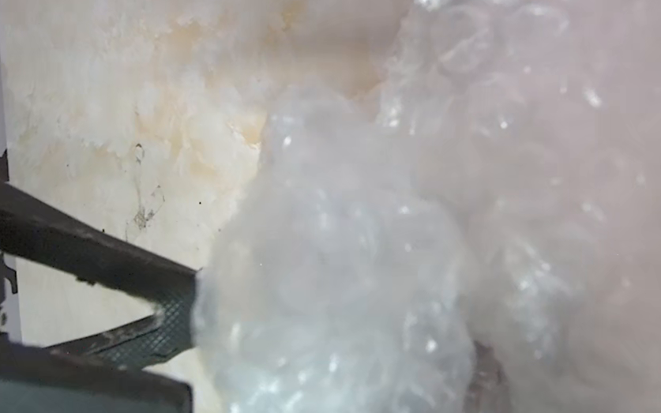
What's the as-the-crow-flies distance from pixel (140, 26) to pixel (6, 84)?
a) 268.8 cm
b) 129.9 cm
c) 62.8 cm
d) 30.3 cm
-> d
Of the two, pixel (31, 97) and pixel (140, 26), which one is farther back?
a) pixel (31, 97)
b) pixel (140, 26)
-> a
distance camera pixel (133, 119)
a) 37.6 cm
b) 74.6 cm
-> a
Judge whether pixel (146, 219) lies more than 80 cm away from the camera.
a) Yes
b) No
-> b
